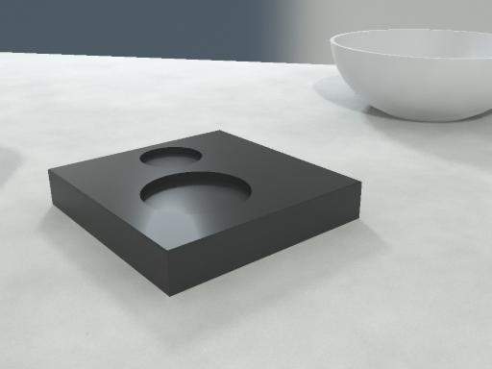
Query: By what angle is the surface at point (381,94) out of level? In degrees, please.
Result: 52°
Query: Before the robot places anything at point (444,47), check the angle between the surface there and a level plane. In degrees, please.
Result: 68°
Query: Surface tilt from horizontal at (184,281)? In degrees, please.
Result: 90°
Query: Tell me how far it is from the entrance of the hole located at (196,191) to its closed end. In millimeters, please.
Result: 5 millimeters
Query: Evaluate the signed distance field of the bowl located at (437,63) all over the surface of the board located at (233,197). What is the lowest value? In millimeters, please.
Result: 126 millimeters
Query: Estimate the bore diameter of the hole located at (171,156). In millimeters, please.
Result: 33 millimeters
